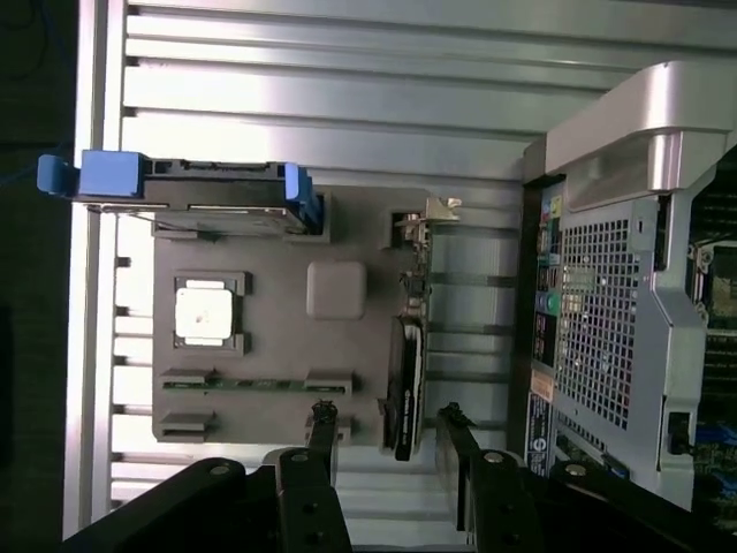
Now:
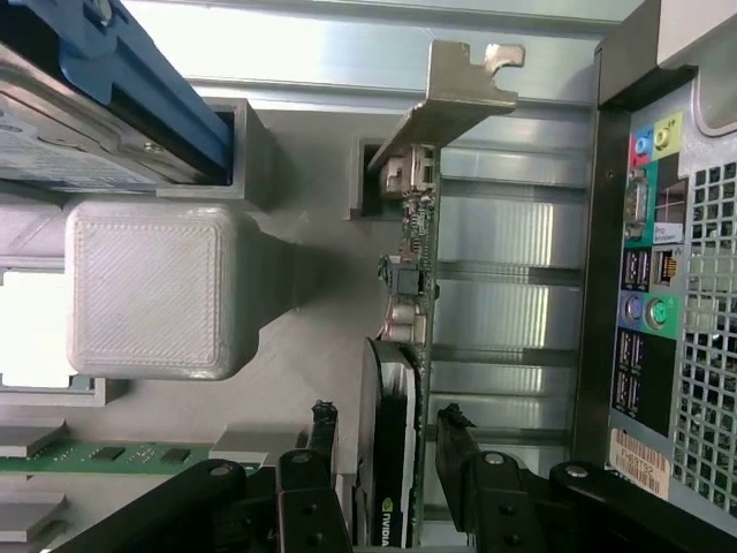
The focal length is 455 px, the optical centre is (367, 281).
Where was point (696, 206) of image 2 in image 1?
[565, 246]
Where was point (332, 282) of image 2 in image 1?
[371, 285]
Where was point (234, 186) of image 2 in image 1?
[324, 235]
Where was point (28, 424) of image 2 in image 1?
[194, 368]
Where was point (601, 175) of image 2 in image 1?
[526, 224]
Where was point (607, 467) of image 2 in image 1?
[530, 392]
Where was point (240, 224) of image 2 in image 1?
[365, 269]
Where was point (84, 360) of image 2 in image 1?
[317, 313]
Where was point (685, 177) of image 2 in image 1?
[561, 231]
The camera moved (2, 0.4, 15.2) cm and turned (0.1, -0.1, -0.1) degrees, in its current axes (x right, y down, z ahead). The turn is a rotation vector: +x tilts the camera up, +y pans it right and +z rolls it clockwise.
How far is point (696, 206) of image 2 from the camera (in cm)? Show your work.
Same point in image 1: (565, 246)
Lens distortion: small
With the camera's turn undone = (565, 246) rotated by (-0.1, 0.1, 0.1) degrees = (566, 247)
Parallax in x = 566 - 696 = -130 px
Pixels from centre = 566 - 367 = 199 px
Depth = (focal length · move right - pixels from centre · move ahead) / parallax = (455 · 2 - 199 · 15.2) / (-130) = (910 - 3024.8) / (-130) = -2114.8 / (-130) = 16.3 cm
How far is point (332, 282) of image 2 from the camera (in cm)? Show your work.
Same point in image 1: (371, 285)
Lens distortion: small
With the camera's turn undone = (371, 285) rotated by (-0.1, 0.1, 0.1) degrees = (372, 286)
Parallax in x = 372 - 332 = 40 px
Pixels from centre = 372 - 367 = 5 px
Depth = (focal length · move right - pixels from centre · move ahead) / parallax = (455 · 2 - 5 · 15.2) / 40 = (910 - 76) / 40 = 834 / 40 = 20.9 cm
